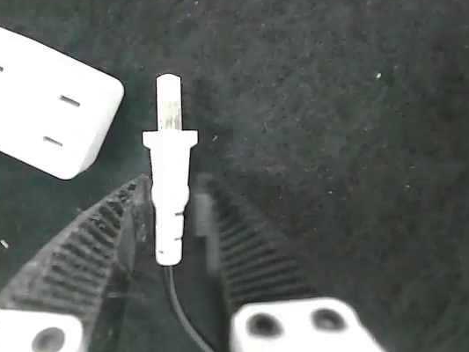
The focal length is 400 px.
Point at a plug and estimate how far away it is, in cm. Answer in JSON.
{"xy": [166, 187], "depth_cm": 11.4}
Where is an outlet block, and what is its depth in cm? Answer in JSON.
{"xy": [19, 94], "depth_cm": 10.6}
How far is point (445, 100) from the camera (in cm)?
12.3
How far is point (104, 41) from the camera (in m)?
0.12
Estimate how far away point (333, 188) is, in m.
0.13
